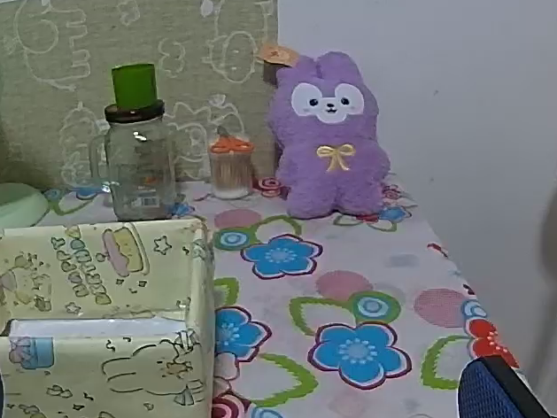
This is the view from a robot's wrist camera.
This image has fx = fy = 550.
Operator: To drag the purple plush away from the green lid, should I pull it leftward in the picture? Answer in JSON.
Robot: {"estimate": "no"}
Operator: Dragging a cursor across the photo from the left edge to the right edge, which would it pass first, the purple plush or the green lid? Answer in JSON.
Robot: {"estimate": "the green lid"}
